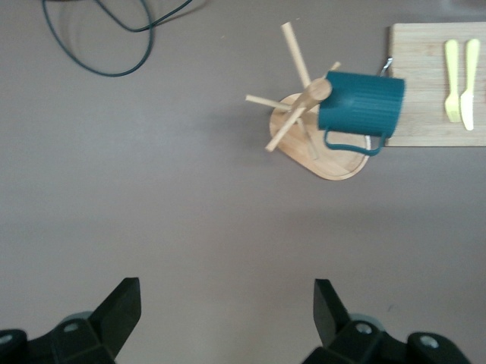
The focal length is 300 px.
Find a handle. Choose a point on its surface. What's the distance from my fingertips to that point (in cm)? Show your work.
Where the fingertips would meet: pixel (226, 296), depth ~ 16.4 cm
Handle: pixel (451, 45), depth ~ 56.7 cm
Forward = object depth - fingertip depth = 56.7 - 16.4 = 40.3 cm
Right of the fingertips ~ 41.1 cm
Down from the fingertips ~ -33.5 cm
Straight-line distance = sqrt(forward**2 + right**2 + down**2) = sqrt(40.3**2 + 41.1**2 + (-33.5)**2) = 66.6 cm
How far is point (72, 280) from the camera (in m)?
0.659
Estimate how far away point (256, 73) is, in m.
0.603
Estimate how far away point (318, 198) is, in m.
0.628
